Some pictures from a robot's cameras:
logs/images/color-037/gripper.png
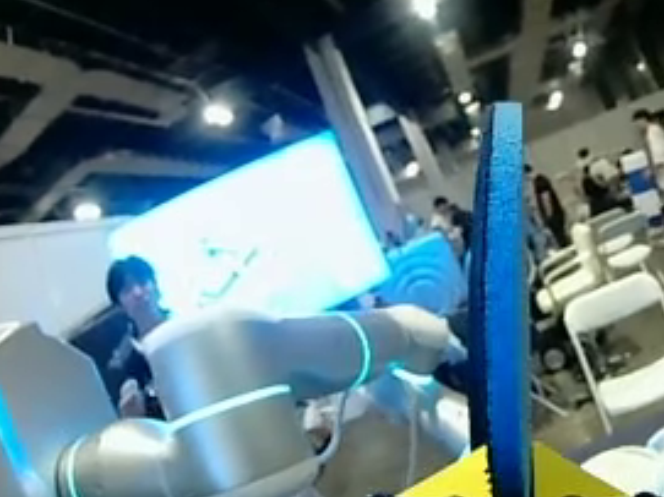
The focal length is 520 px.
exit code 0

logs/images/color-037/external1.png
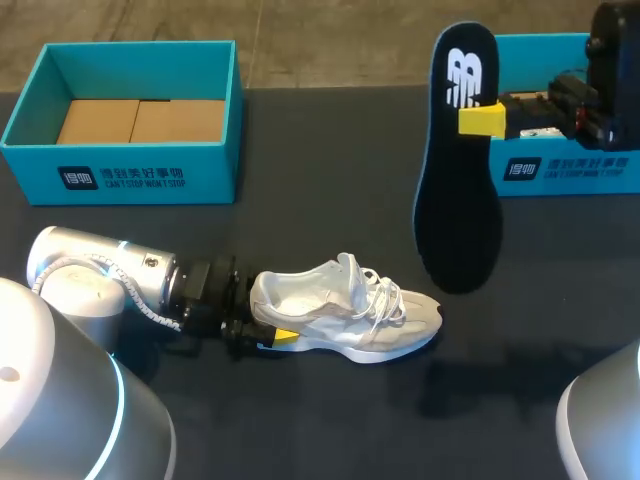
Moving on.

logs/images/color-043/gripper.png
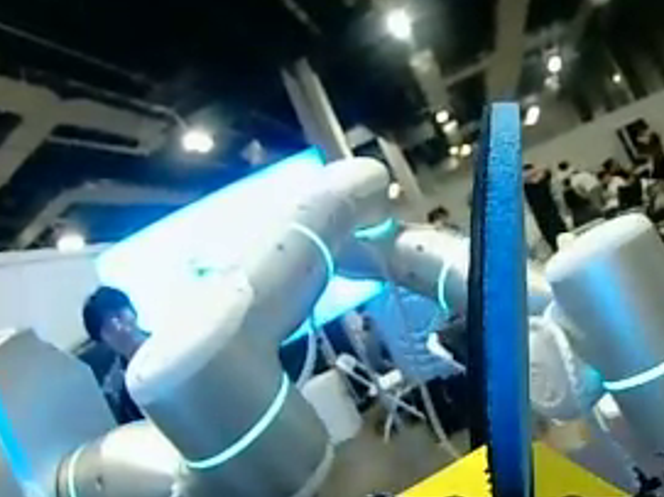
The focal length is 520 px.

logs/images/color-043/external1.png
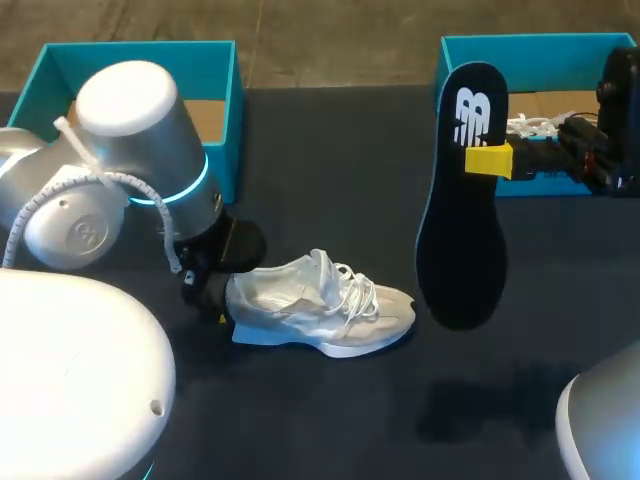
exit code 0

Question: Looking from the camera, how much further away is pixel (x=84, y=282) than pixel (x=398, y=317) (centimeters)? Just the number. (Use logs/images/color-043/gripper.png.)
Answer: 68

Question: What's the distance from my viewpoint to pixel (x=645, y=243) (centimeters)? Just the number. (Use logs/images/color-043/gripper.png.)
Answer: 32

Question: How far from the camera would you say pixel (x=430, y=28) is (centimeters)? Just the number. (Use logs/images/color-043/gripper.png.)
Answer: 600

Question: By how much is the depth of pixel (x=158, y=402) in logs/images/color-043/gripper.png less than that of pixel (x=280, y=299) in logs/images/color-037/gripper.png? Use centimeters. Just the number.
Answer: 164

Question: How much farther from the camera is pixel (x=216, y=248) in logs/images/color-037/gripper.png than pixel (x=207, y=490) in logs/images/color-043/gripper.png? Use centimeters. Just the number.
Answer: 162

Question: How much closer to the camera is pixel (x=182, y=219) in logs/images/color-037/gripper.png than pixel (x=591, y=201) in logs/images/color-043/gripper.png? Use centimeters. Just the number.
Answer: 365

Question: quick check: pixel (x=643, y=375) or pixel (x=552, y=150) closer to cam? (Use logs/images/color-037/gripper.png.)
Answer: pixel (x=643, y=375)

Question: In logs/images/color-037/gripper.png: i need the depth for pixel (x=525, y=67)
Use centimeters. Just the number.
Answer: 630

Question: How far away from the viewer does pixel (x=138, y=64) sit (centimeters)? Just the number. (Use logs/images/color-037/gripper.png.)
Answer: 516

